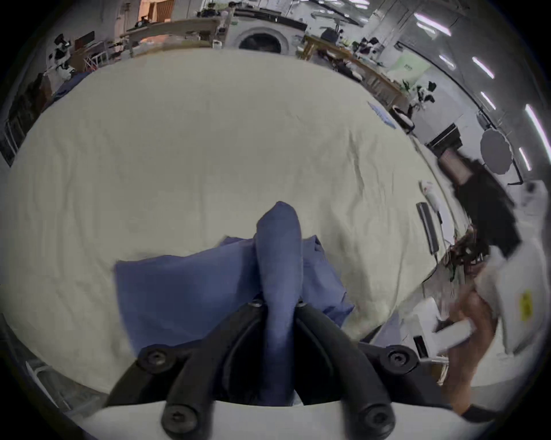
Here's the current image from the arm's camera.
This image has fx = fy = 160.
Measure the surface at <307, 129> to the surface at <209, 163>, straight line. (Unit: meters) 0.223 meters.
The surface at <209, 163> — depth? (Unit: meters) 0.214 meters.
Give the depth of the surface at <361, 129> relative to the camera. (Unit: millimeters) 418 millimeters.
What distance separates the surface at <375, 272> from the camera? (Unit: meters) 0.238 meters.
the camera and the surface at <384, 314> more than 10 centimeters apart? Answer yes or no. Yes.
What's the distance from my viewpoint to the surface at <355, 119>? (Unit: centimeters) 43.4 centimeters.
